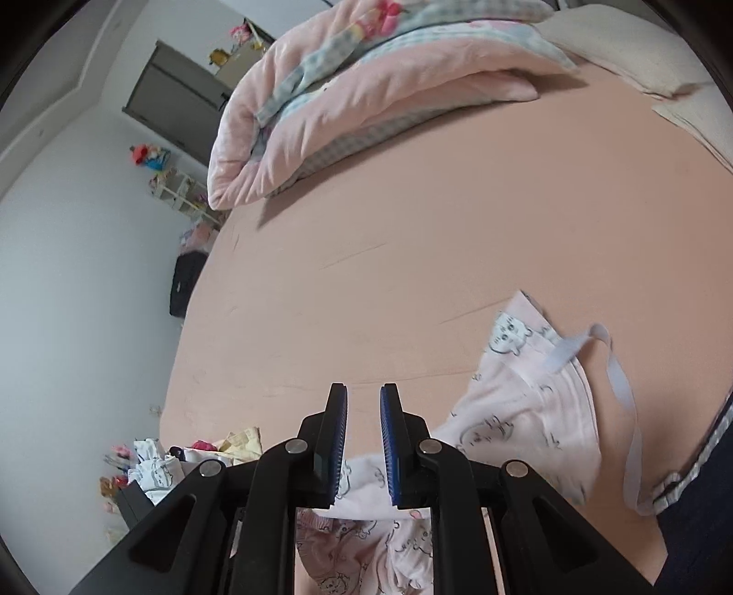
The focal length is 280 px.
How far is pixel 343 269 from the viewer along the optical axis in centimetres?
44.2

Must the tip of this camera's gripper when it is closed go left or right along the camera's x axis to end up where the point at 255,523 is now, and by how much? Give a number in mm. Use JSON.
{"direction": "left", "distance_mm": 26}

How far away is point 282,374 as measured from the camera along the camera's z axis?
43.1 cm

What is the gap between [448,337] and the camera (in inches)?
11.09

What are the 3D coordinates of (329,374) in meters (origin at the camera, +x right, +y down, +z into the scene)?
(-0.048, 0.074, 0.367)

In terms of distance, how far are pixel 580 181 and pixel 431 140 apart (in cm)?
30.4

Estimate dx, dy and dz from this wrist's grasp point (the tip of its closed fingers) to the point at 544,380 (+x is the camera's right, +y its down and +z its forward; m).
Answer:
(0.128, 0.008, 0.042)

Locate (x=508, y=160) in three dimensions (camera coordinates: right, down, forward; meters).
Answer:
(0.201, -0.222, 0.318)

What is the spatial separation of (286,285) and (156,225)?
2.18 meters

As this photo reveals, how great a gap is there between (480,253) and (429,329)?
105 mm

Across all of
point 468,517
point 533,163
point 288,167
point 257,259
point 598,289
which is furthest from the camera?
point 257,259

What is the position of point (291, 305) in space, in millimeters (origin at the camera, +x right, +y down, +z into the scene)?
(-134, -22, 498)

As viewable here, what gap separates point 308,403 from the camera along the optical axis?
1.211 ft

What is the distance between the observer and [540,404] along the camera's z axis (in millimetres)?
169

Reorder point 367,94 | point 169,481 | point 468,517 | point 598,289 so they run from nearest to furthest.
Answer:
point 468,517 → point 598,289 → point 169,481 → point 367,94

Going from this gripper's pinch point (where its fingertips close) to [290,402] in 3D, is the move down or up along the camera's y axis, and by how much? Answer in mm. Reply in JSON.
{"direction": "down", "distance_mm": 87}

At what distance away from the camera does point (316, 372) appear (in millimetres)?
383

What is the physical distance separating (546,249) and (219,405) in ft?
2.08

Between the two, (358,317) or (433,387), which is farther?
(358,317)

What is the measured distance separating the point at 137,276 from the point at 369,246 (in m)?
2.19

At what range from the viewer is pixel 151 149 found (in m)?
1.70

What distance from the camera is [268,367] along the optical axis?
18.27 inches

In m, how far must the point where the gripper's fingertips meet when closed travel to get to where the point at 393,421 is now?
0.04

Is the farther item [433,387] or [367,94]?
[367,94]

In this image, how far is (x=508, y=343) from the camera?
0.20m

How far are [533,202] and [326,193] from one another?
475mm

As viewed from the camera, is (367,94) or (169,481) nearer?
(169,481)
